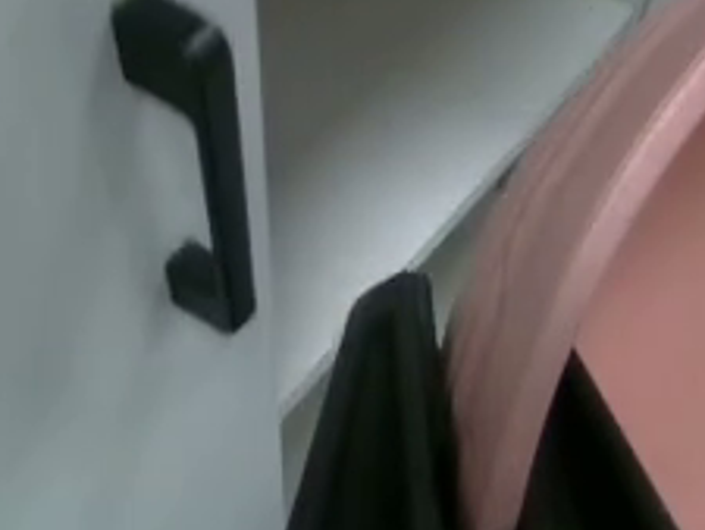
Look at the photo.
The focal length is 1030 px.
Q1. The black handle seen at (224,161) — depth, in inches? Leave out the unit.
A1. 9.1

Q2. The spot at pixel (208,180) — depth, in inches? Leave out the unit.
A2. 9.2

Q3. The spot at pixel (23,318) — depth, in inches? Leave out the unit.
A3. 9.0

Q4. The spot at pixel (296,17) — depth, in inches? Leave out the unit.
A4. 24.9

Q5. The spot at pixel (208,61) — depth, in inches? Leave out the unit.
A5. 8.4

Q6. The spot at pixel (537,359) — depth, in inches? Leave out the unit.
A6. 3.3

